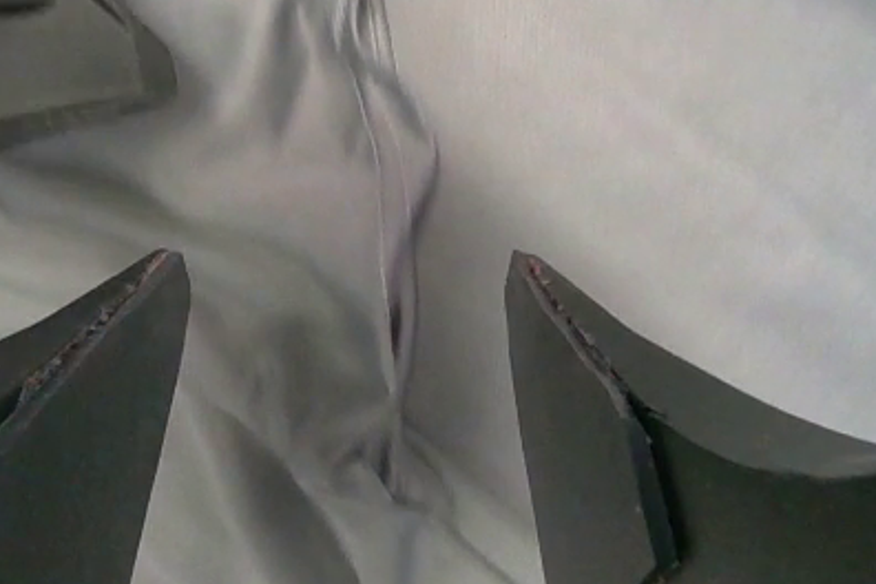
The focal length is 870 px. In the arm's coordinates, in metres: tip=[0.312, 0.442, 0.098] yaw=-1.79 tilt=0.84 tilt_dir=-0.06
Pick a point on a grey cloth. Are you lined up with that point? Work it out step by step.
Grey cloth: pixel (394, 186)
Going straight down, the gripper lands at: (408, 226)
Gap right in the picture: about -0.003 m
Gap up in the picture: about 0.011 m
Picture right, in the arm's axes = (cos(yaw), sin(yaw)) = (cos(-1.79), sin(-1.79)) = (-0.217, -0.976)
Picture up, in the arm's axes = (-sin(yaw), cos(yaw)) = (0.976, -0.217)
Move = gap right * picture right + gap up * picture up = -0.003 * (-0.217, -0.976) + 0.011 * (0.976, -0.217) = (0.011, 0.001) m
Goal = tip + move = (0.312, 0.442) + (0.011, 0.001) = (0.323, 0.443) m
Distance to move = sqrt(0.011^2 + 0.001^2) = 0.011 m
Lined up (within 0.02 m)? 0.011 < 0.02, so yes
